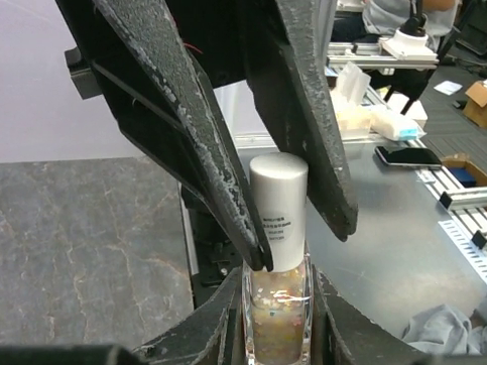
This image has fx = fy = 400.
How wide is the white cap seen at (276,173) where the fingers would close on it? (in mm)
~12 mm

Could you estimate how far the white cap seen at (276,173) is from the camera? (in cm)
~9.7 cm

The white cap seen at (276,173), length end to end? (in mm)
~32 mm

